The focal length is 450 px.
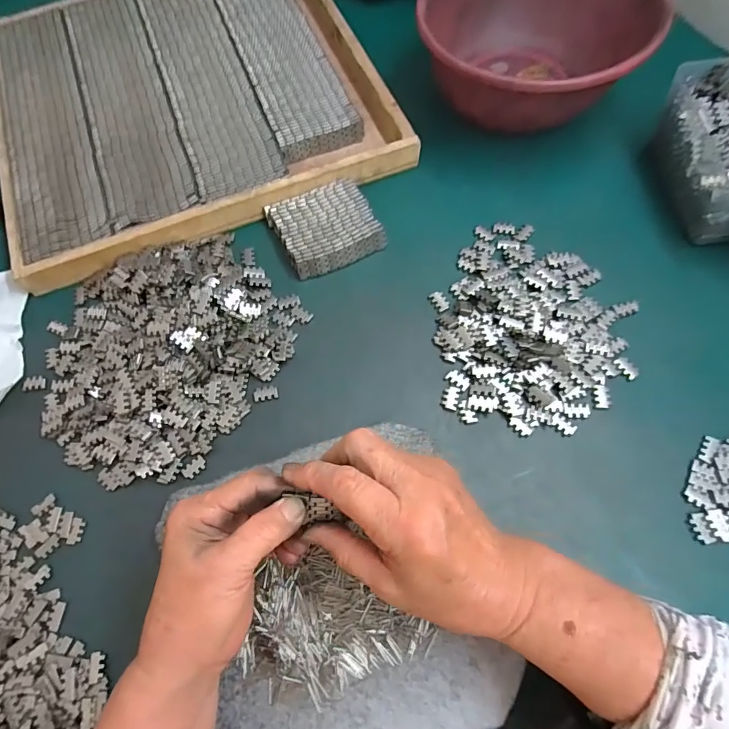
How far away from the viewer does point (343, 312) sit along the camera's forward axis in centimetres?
41.3

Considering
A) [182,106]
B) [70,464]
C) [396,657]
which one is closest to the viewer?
[396,657]

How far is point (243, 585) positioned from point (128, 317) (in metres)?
0.27

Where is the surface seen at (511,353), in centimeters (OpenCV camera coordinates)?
(11.6, -0.7, 38.3)

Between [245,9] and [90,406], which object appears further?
[245,9]

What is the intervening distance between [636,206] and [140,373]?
18.57 inches

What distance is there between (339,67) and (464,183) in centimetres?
21.0

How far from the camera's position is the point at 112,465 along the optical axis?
0.34m

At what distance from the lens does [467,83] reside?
1.455 ft

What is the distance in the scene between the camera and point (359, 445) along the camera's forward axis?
0.24 metres

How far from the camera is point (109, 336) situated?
15.05 inches

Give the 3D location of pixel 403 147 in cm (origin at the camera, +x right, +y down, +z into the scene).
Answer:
(3.4, -20.6, 46.6)

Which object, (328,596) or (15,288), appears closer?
(328,596)

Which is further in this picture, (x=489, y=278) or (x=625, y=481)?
(x=489, y=278)

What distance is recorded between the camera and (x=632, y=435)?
365 mm

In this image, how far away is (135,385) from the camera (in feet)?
1.16

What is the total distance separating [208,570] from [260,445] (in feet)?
0.48

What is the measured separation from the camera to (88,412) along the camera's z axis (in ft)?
1.16

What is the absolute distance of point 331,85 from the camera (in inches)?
19.91

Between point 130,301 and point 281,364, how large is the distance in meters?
0.15

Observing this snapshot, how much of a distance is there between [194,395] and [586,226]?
38.6 centimetres

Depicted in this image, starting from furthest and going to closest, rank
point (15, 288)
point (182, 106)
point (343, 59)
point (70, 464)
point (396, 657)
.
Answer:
point (343, 59) > point (182, 106) > point (15, 288) > point (70, 464) > point (396, 657)

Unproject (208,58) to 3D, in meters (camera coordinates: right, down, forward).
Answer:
(-0.177, -0.338, 0.525)
